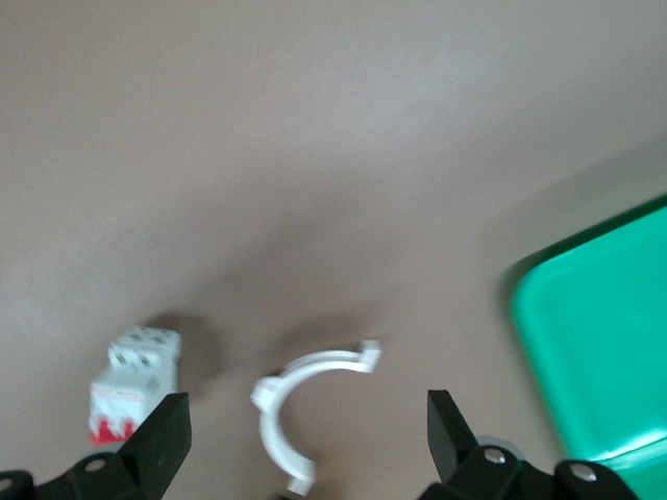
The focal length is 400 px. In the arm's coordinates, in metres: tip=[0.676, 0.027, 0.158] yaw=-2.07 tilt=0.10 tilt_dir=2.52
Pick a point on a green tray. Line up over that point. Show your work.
Green tray: at (589, 307)
Going straight down, the gripper lands at: (323, 279)
Gap right in the picture ~ 0.222 m
Gap up in the picture ~ -0.026 m
Picture right, in the arm's axes = (cos(yaw), sin(yaw)) = (cos(-2.07), sin(-2.07)) = (-0.479, -0.878)
Picture up, in the arm's axes = (-sin(yaw), cos(yaw)) = (0.878, -0.479)
Move = gap right * picture right + gap up * picture up = 0.222 * (-0.479, -0.878) + (-0.026) * (0.878, -0.479) = (-0.129, -0.182) m
Target = tip + move = (0.676, 0.027) + (-0.129, -0.182) = (0.547, -0.155) m
Length of the move = sqrt((-0.129)**2 + (-0.182)**2) = 0.223 m
Lined up to begin with (within 0.02 m)? 0.223 >= 0.02, so no
